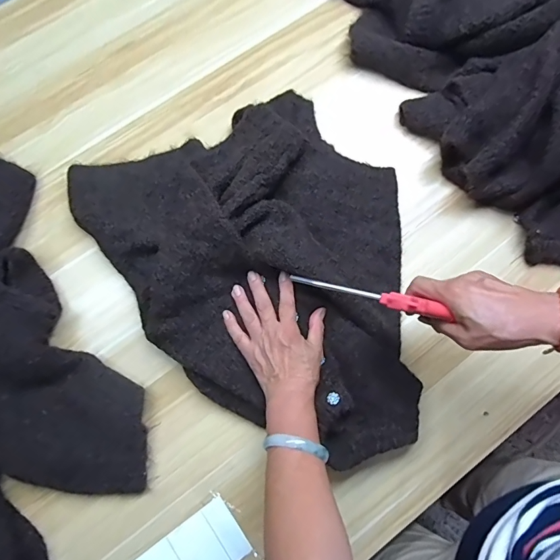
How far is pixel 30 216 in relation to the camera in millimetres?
563

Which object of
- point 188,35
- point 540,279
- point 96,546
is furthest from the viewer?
point 188,35

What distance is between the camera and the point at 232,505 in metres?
0.49

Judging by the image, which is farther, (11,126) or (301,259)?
(11,126)

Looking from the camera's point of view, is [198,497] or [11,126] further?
[11,126]

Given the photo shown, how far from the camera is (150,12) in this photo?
65.5 cm

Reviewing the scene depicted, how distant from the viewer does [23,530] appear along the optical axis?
463 millimetres

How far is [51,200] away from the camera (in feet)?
1.86

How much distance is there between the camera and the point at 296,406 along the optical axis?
435 millimetres

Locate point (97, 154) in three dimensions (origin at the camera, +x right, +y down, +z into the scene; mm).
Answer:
(-269, -184, 577)

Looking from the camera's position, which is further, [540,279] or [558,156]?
[540,279]

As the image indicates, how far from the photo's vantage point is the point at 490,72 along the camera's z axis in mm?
579

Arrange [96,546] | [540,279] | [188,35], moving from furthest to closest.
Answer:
[188,35]
[540,279]
[96,546]

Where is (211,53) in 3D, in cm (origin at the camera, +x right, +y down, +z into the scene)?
(-11.1, -36.8, 63.6)

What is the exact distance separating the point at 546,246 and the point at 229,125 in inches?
19.20

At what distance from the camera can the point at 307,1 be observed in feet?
2.12

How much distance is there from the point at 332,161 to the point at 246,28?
0.29m

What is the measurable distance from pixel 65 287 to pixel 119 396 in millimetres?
177

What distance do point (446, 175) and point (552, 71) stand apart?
171 millimetres

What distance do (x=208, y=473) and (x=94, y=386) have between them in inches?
7.14

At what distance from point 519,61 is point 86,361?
694 mm

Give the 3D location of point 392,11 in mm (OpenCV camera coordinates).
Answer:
(175, -419, 610)

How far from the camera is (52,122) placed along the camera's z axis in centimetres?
59.5
